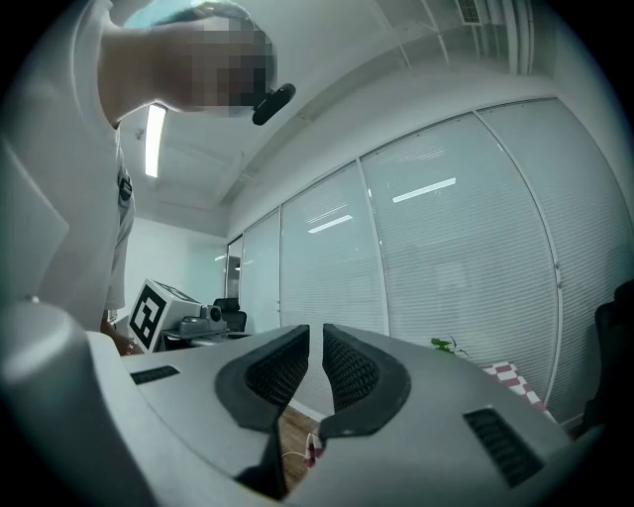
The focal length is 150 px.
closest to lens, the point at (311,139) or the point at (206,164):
the point at (311,139)
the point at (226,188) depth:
2.63 m
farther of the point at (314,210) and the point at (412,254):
the point at (314,210)
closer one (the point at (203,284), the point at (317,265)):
the point at (317,265)
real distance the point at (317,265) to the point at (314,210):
0.54 m
